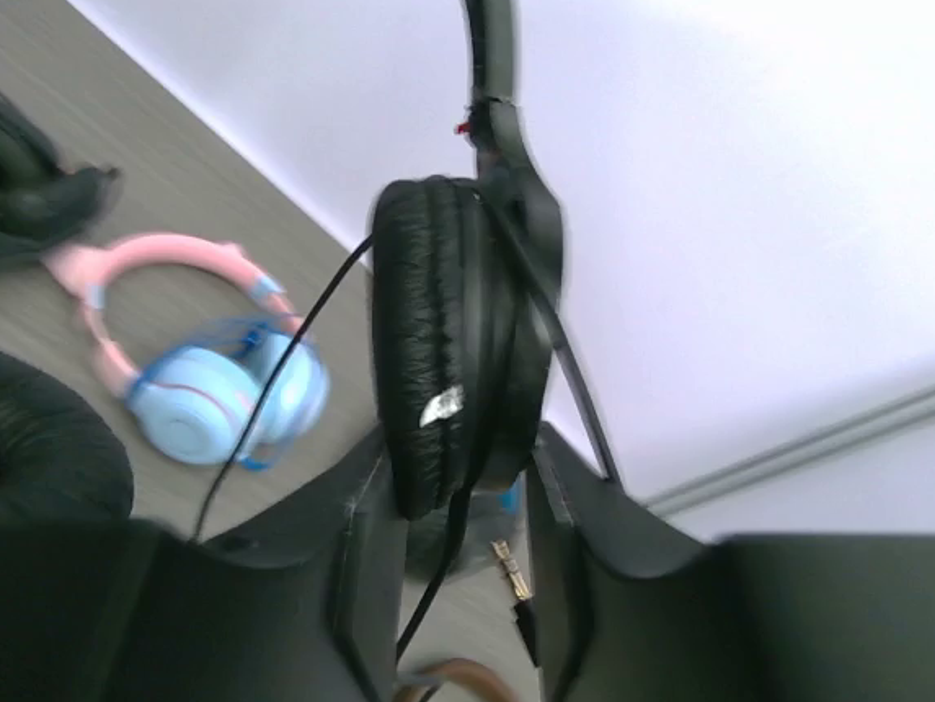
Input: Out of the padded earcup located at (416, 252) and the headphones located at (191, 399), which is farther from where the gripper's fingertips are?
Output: The headphones.
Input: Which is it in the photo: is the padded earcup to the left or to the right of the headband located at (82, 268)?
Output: Right.
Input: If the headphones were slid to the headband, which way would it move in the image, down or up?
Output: Up.
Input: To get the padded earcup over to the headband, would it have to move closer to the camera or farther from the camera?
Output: Farther.
